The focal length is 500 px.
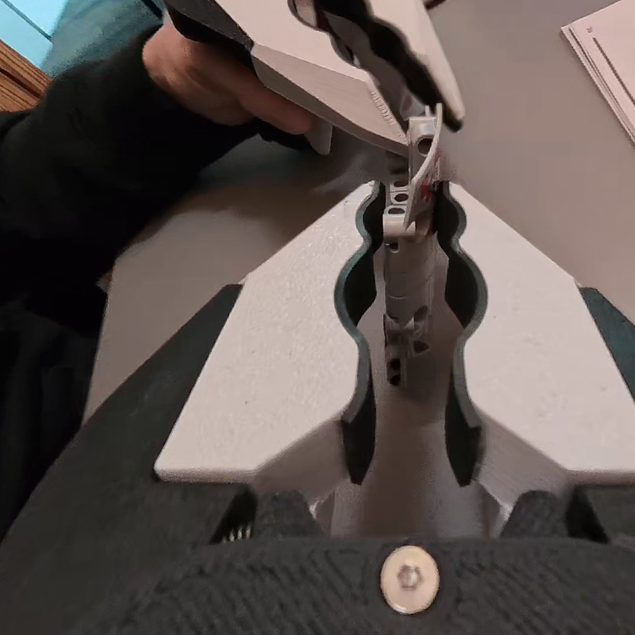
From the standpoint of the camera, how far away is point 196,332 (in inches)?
3.55

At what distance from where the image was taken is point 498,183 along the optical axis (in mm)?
202

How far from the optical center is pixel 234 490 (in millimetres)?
69

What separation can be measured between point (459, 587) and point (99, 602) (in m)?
0.037

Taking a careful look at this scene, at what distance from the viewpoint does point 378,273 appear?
21.8cm

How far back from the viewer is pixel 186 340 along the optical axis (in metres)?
0.089

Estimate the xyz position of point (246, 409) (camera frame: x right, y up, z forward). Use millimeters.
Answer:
(-9, -12, 77)

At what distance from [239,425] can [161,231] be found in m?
0.278

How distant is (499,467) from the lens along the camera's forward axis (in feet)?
0.233

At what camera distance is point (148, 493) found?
0.230 feet

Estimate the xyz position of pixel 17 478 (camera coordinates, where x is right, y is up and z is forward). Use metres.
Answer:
(-0.136, -0.070, 0.282)

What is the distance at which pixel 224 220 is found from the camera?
30.2 centimetres

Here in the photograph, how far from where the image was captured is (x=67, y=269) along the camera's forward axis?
364mm

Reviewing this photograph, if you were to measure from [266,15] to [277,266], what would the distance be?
114 millimetres

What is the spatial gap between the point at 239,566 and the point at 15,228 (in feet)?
1.098

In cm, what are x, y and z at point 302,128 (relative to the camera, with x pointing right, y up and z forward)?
(-0.6, 8.4, 21.3)
